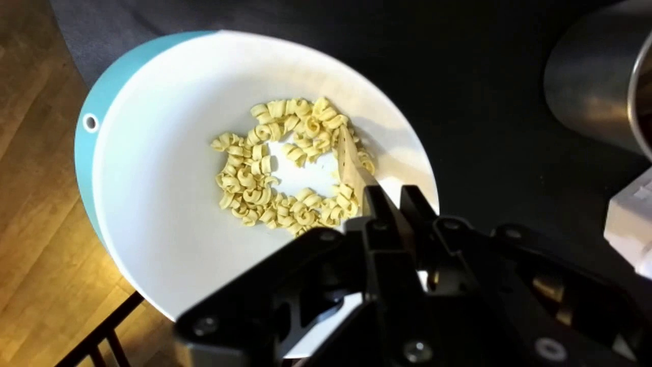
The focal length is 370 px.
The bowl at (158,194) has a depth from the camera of 39.9 cm.
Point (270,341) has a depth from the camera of 9.1 cm.
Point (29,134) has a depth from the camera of 146.2 cm.
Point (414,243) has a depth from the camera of 14.4 cm.
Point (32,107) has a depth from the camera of 143.2 cm.
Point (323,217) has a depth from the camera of 43.1 cm.
